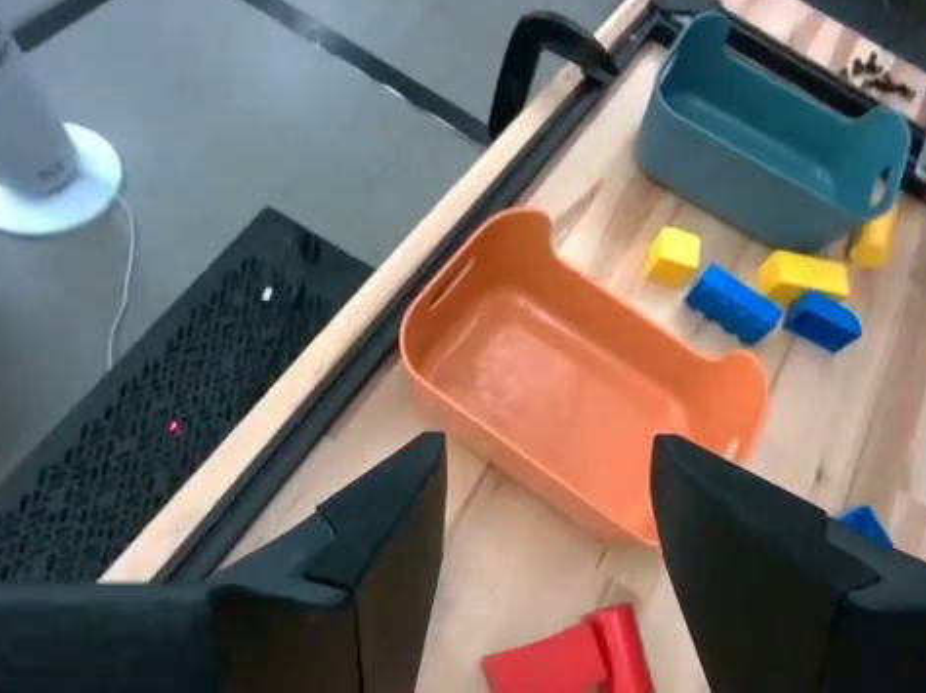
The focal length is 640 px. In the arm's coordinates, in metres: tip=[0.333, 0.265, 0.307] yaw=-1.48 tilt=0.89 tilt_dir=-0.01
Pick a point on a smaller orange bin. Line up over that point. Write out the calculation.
Smaller orange bin: at (553, 377)
Spot straight below the gripper: (449, 641)
Error right in the image ≈ 0.066 m
Error up in the image ≈ 0.169 m
Image right, in the arm's axes = (cos(yaw), sin(yaw)) = (cos(-1.48), sin(-1.48)) = (0.091, -0.996)
Image up, in the arm's axes = (-sin(yaw), cos(yaw)) = (0.996, 0.091)
Move = error right × image right + error up × image up = 0.066 × (0.091, -0.996) + 0.169 × (0.996, 0.091) = (0.174, -0.050) m
Target = tip + move = (0.333, 0.265) + (0.174, -0.050) = (0.507, 0.215) m
Length of the move = √(0.174² + (-0.050)²) = 0.181 m
Lined up before moving (within 0.02 m)? 0.181 ≥ 0.02, so no
